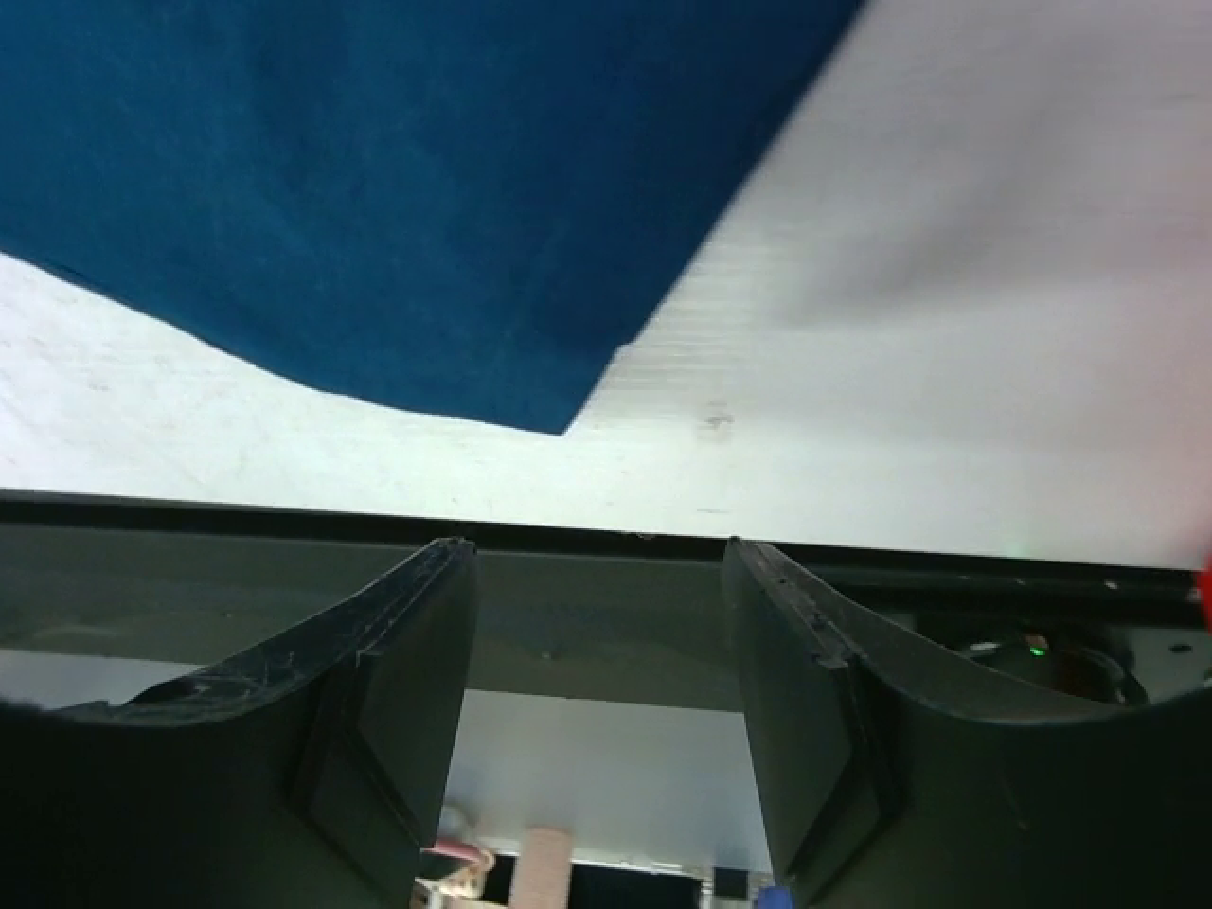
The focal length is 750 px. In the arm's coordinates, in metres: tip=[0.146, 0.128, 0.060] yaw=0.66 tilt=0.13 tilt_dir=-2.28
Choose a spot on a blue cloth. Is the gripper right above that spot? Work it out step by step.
Blue cloth: pixel (406, 203)
Where the gripper would land: (618, 349)
Offset right in the picture ~ -0.046 m
Offset up in the picture ~ 0.037 m
Picture right, in the arm's axes = (cos(yaw), sin(yaw)) = (cos(0.66), sin(0.66)) = (0.790, 0.613)
Picture up, in the arm's axes = (-sin(yaw), cos(yaw)) = (-0.613, 0.790)
Move = offset right * picture right + offset up * picture up = -0.046 * (0.790, 0.613) + 0.037 * (-0.613, 0.790) = (-0.059, 0.001) m
Target = tip + move = (0.146, 0.128) + (-0.059, 0.001) = (0.087, 0.129) m
Distance to move = sqrt((-0.059)**2 + 0.001**2) = 0.059 m
Lined up (within 0.02 m)? 0.059 >= 0.02, so no
